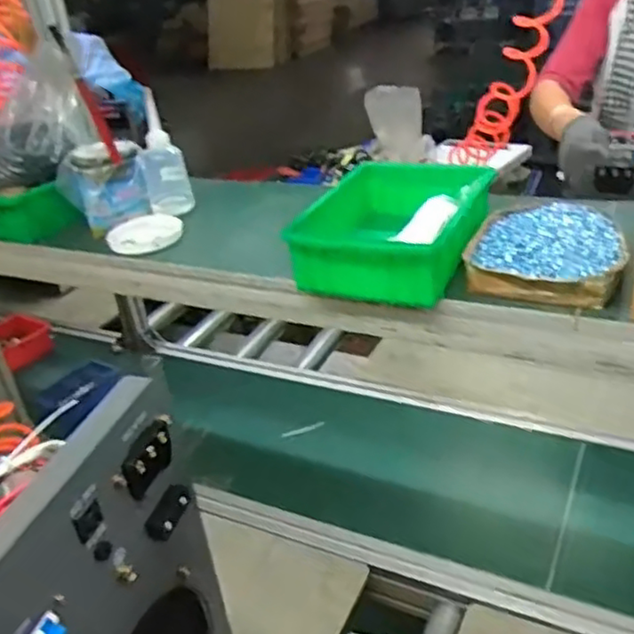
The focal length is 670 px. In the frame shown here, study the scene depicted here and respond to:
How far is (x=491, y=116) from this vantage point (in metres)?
1.600

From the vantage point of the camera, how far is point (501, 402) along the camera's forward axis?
125.4cm

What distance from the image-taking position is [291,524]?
103.0cm

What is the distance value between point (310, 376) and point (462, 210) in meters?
0.725

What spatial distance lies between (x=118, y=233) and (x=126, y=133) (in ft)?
3.113

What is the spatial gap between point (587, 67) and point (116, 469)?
1298mm

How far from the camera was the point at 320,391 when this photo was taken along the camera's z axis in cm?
142.1

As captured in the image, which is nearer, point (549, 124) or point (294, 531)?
point (294, 531)

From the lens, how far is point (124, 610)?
0.565m

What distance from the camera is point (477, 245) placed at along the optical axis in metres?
0.723

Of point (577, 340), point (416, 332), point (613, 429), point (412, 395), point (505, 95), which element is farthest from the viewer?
point (505, 95)

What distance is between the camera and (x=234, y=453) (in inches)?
45.25

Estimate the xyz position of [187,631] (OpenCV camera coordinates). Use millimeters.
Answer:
(-132, 320, 688)

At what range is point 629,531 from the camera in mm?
928

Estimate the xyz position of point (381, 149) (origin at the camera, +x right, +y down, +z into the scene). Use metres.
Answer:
(0.206, -0.539, 2.173)

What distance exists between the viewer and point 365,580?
2.937ft

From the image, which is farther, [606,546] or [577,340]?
[606,546]

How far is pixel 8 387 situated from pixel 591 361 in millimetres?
937

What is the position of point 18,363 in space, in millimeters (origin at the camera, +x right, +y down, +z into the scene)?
(-674, 104, 1525)

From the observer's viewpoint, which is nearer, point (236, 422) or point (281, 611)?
point (281, 611)

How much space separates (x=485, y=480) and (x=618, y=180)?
0.552 m

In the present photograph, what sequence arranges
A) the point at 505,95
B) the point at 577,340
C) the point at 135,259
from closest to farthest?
1. the point at 577,340
2. the point at 135,259
3. the point at 505,95

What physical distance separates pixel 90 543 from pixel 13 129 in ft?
2.167
